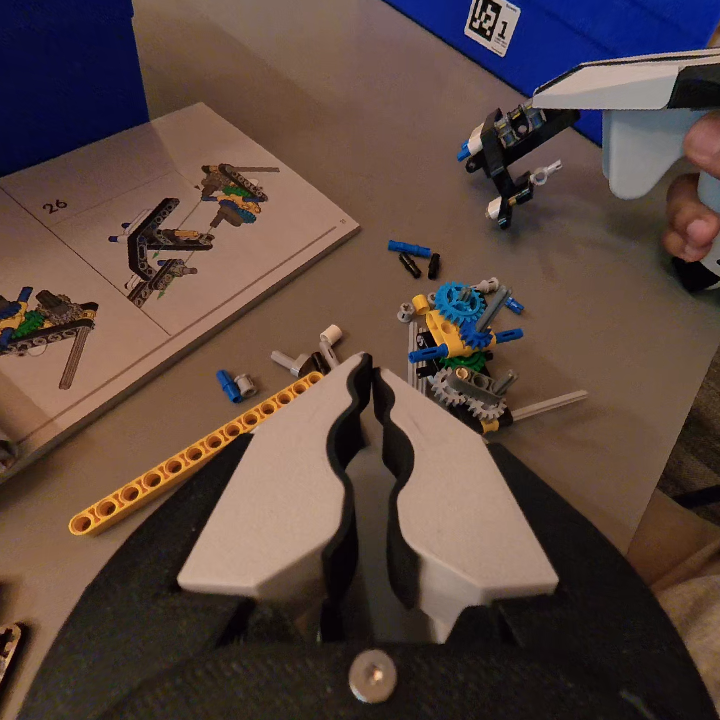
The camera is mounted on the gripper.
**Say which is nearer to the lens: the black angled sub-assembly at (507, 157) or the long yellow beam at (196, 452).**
The long yellow beam.

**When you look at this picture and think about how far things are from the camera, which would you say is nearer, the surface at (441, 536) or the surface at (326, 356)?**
The surface at (441, 536).

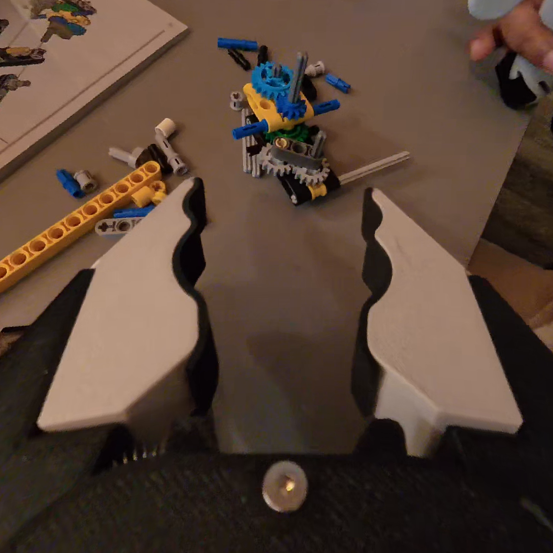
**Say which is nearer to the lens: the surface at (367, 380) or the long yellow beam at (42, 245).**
The surface at (367, 380).

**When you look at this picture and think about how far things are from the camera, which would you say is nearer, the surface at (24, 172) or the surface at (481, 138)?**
The surface at (24, 172).

